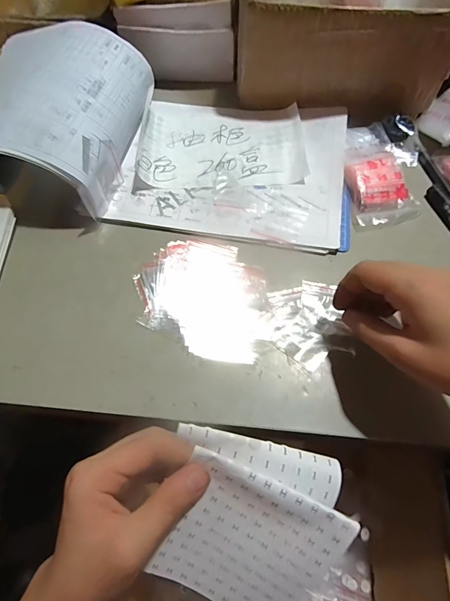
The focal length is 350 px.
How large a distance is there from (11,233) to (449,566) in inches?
20.04

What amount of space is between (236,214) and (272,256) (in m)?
0.07

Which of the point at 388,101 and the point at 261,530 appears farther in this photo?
the point at 388,101

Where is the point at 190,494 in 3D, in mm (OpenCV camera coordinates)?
(-23, 130, 236)

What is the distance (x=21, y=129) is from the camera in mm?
344

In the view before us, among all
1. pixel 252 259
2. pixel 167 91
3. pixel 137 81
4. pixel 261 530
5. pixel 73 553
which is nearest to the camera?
pixel 73 553

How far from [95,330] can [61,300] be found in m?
0.05

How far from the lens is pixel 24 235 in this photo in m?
0.38

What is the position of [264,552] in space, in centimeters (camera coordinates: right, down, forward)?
(2.8, 18.1, 25.7)

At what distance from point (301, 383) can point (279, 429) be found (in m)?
0.04

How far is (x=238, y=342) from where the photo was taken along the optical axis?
1.053 feet

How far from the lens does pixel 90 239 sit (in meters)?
0.38

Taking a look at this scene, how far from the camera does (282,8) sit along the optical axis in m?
0.37

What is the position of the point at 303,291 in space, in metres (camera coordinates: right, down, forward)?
(0.077, -0.010, 0.348)

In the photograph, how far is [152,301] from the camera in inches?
13.43

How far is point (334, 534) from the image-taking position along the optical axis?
9.68 inches

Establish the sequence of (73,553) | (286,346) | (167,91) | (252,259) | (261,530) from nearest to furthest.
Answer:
(73,553) → (261,530) → (286,346) → (252,259) → (167,91)

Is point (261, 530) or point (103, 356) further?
point (103, 356)

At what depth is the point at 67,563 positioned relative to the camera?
21.6 centimetres

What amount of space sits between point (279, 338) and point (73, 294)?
20.9 cm

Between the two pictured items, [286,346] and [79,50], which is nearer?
[286,346]

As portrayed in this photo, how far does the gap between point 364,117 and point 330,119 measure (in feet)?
0.21

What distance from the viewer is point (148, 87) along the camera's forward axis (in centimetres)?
43.2
